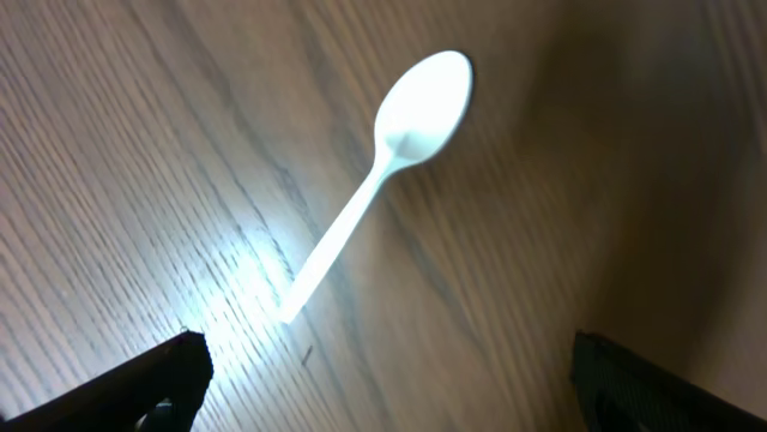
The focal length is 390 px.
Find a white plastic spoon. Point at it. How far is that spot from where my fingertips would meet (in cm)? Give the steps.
Where the fingertips would meet: pixel (382, 354), depth ≈ 9.5 cm
White plastic spoon: pixel (422, 109), depth ≈ 19.7 cm
Forward = object depth - fingertip depth = 19.7 - 9.5 = 10.2 cm
Right of the fingertips ≈ 1.9 cm
Down from the fingertips ≈ -8.8 cm
Distance = sqrt(forward^2 + right^2 + down^2) = sqrt(10.2^2 + 1.9^2 + (-8.8)^2) = 13.6 cm
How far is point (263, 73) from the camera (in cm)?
20.1
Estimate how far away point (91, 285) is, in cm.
21.3
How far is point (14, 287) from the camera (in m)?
0.213
